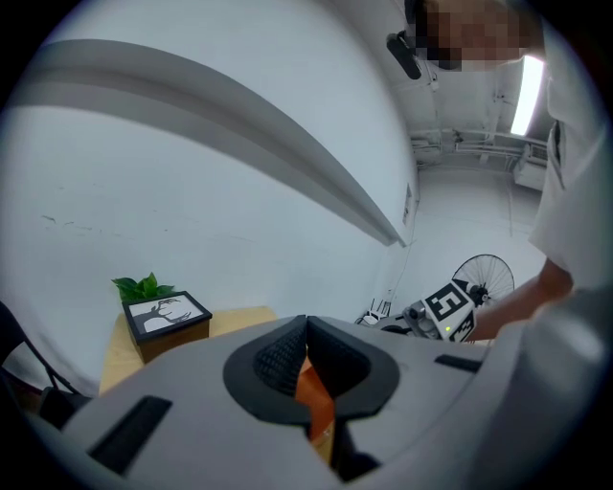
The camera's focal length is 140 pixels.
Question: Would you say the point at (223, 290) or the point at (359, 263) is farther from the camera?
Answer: point at (359, 263)

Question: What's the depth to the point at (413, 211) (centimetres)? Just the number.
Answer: 234.3

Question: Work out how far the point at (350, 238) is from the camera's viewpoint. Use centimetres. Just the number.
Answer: 115.2

